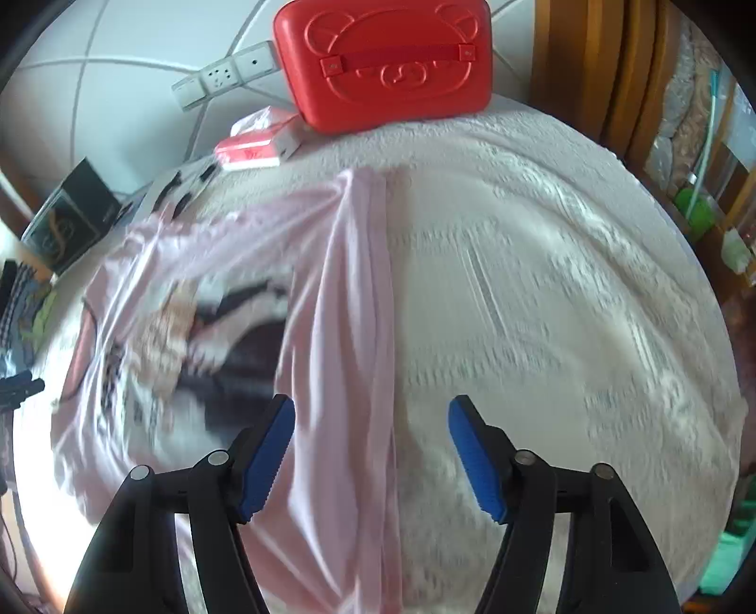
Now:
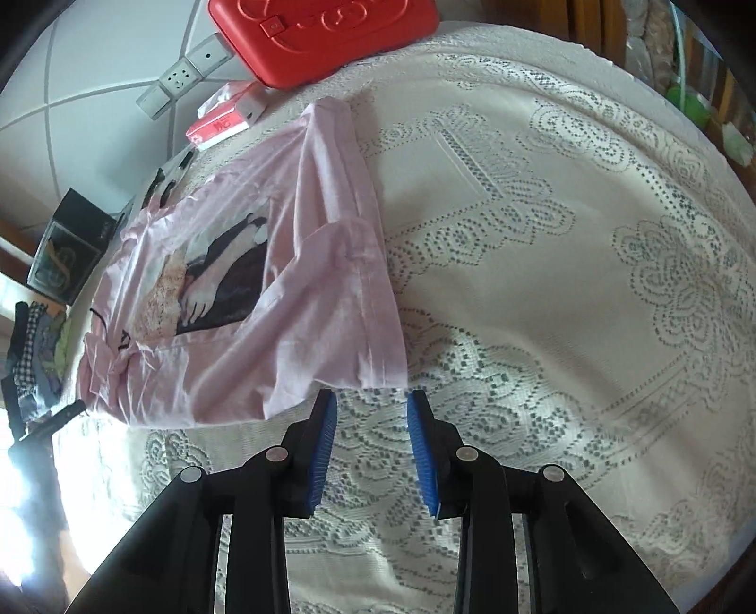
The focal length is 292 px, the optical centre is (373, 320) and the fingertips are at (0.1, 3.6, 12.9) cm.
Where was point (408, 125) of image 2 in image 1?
[439, 229]
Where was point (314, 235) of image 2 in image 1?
[333, 333]
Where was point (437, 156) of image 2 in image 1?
[459, 274]
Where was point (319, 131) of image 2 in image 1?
[353, 208]
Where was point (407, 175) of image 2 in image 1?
[427, 288]
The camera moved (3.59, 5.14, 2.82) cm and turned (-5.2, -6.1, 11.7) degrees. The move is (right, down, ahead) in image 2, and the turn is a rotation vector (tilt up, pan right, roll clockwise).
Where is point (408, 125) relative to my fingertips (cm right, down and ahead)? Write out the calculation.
Match in image 1: (439, 229)
Lens distortion: too large to triangulate
Depth by eye ≈ 21.4 cm
Right of the camera ≈ 3.1 cm
Down from the camera ≈ -17.3 cm
From the fingertips = (right, down, depth) - fingertips = (3.1, -17.3, 21.4) - (0.1, 3.6, 12.9) = (3.0, -20.9, 8.5) cm
Would the fingertips close on that exact spot? no
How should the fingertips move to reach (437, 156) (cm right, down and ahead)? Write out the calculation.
Match in image 1: (459, 274)
Lens distortion: too large to triangulate
Depth by eye ≈ 19.1 cm
Right of the camera ≈ 4.9 cm
Down from the camera ≈ -12.4 cm
From the fingertips = (right, down, depth) - fingertips = (4.9, -12.4, 19.1) - (0.1, 3.6, 12.9) = (4.8, -16.0, 6.2) cm
Would the fingertips close on that exact spot? no
